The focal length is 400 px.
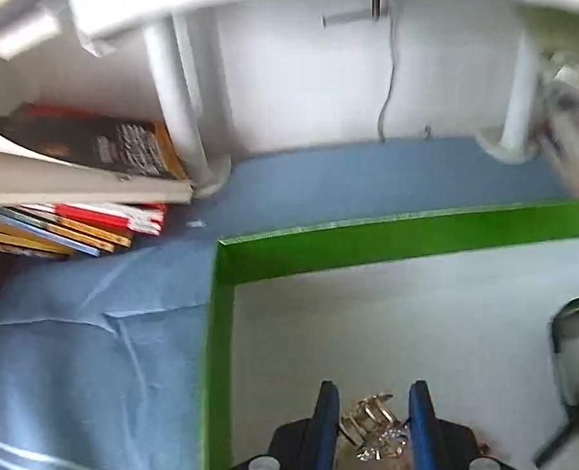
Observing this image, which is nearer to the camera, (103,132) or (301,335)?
(301,335)

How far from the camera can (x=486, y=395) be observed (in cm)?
19.6

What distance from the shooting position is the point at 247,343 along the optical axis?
22.7 centimetres

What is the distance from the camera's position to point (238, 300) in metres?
0.235

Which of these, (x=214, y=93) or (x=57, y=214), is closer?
(x=57, y=214)

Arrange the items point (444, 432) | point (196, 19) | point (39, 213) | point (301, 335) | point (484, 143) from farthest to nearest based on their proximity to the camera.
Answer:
point (484, 143)
point (196, 19)
point (39, 213)
point (301, 335)
point (444, 432)

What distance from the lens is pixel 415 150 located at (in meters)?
0.419

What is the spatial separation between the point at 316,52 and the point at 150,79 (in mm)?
180

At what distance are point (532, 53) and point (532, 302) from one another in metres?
0.247

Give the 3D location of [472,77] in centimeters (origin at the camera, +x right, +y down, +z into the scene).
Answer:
(20.1, -19.1, 40.3)

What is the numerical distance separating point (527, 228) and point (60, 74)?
1.601ft

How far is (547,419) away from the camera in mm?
174

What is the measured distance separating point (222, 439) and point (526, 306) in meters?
0.214

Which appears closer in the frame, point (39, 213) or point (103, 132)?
point (39, 213)

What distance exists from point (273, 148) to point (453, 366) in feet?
1.103

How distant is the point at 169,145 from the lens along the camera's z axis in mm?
398

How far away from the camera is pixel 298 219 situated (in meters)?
0.354

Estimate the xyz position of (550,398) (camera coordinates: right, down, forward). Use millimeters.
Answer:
(152, 95, 184)

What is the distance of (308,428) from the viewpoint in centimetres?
9.2

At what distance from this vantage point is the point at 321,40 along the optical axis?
0.384m

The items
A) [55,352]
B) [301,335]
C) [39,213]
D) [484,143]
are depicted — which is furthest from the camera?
[484,143]

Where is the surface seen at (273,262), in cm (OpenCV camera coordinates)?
(-0.9, 1.5, 23.1)

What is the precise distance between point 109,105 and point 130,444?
35.9cm
